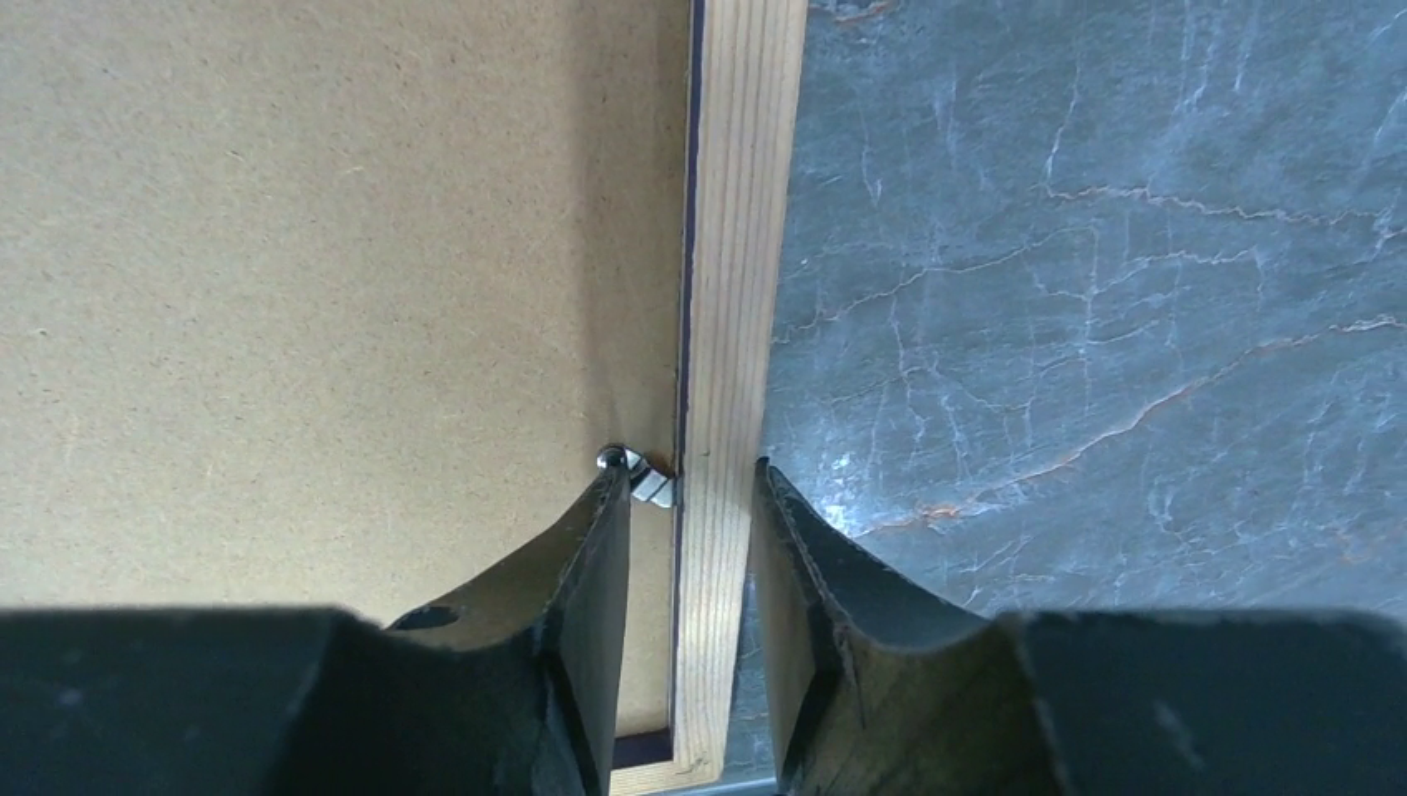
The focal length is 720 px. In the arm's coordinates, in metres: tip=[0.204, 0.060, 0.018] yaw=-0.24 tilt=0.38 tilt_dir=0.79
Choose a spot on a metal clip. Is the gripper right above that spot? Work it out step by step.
Metal clip: at (652, 485)
Going straight down, the gripper lands at: (692, 481)
Gap right in the picture ≈ -0.007 m
Gap up in the picture ≈ -0.005 m
Picture right, in the arm's axes = (cos(yaw), sin(yaw)) = (cos(-0.24), sin(-0.24)) = (0.971, -0.238)
Picture up, in the arm's axes = (-sin(yaw), cos(yaw)) = (0.238, 0.971)
Move = gap right * picture right + gap up * picture up = -0.007 * (0.971, -0.238) + (-0.005) * (0.238, 0.971) = (-0.008, -0.003) m
Goal = tip + move = (0.204, 0.060) + (-0.008, -0.003) = (0.196, 0.057) m
Distance to move = sqrt((-0.008)^2 + (-0.003)^2) = 0.009 m
Lined up (within 0.02 m)? 0.009 < 0.02, so yes
